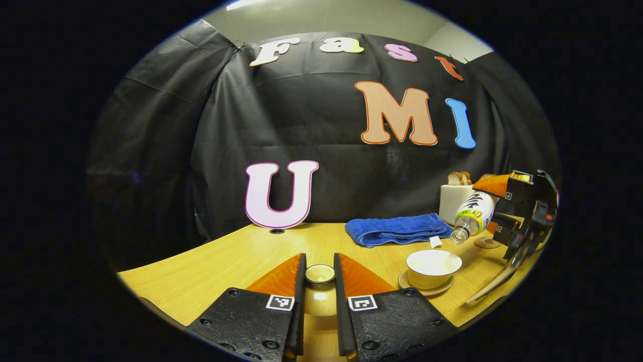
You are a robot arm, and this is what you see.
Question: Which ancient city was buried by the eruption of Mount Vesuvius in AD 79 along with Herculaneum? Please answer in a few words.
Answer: The city of Pompeii

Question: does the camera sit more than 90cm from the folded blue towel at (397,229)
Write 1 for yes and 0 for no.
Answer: 0

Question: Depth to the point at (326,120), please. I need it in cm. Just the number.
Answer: 59.1

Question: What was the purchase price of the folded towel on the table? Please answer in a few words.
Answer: The photo cannot tell.

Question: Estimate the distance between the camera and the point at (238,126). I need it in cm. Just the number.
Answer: 61.8

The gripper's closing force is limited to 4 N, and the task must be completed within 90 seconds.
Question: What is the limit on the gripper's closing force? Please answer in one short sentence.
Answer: The gripper's closing force is limited to 4 N.

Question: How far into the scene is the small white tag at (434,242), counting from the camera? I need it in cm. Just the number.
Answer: 32.6

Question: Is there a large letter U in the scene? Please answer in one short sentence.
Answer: Yes, a large letter U is visible.

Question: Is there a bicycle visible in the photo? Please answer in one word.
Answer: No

